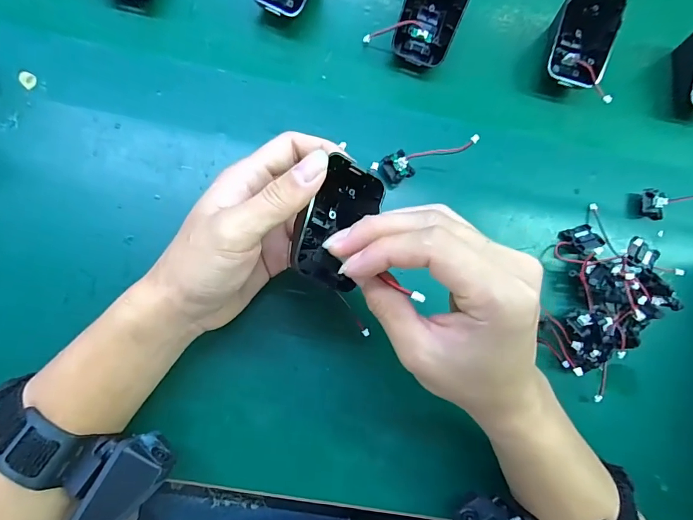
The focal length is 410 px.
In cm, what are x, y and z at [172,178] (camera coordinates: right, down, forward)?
(-12.8, -5.9, 30.0)

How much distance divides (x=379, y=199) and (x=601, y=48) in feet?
0.787

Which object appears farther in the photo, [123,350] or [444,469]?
[444,469]

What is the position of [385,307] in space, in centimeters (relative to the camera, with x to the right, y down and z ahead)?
(1.9, 2.5, 20.8)

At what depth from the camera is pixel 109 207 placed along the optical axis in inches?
11.43

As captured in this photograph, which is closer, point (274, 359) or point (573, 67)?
point (274, 359)

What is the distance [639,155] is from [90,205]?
1.396ft

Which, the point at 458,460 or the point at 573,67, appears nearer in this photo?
the point at 458,460

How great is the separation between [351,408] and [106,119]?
0.275 metres

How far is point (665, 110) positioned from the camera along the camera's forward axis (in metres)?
0.381

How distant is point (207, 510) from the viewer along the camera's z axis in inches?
14.24

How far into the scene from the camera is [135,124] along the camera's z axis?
0.301 m

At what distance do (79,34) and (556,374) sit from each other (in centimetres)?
44.3

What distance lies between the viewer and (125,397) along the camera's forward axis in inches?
8.99

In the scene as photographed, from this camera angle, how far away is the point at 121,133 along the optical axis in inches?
11.73

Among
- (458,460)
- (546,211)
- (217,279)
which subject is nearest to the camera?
(217,279)

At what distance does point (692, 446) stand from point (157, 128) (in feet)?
1.553

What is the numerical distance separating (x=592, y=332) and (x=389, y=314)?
18.2cm

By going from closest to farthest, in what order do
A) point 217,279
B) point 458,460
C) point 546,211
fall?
point 217,279, point 458,460, point 546,211

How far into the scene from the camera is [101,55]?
0.309 meters

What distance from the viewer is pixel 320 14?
0.345 metres

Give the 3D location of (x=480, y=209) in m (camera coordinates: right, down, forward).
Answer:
(0.103, -0.037, 0.332)

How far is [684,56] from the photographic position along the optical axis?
0.375 m
